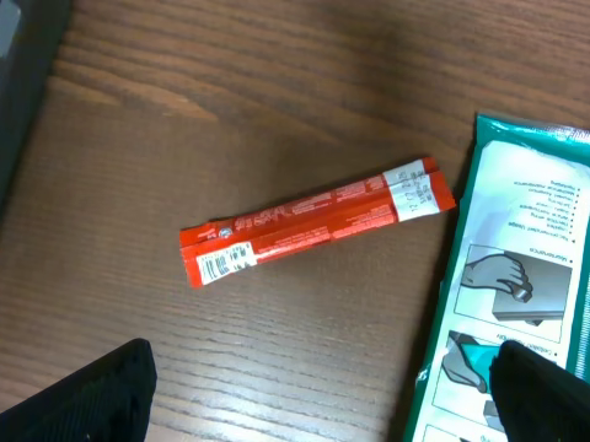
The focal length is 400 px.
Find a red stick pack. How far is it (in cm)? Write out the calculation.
Pixel: (406, 194)
Opposite edges: (183, 261), (444, 180)
Span in pixels = sqrt((444 - 183)^2 + (261 - 180)^2) = 273 px
True span ≈ 15.8 cm
Depth = focal length * true span / span in pixels = 400 * 15.8 / 273 = 23.2 cm
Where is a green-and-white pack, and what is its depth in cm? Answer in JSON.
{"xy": [578, 275], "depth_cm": 19.9}
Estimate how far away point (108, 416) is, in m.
0.079
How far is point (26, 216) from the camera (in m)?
0.233
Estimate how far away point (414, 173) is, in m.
0.232
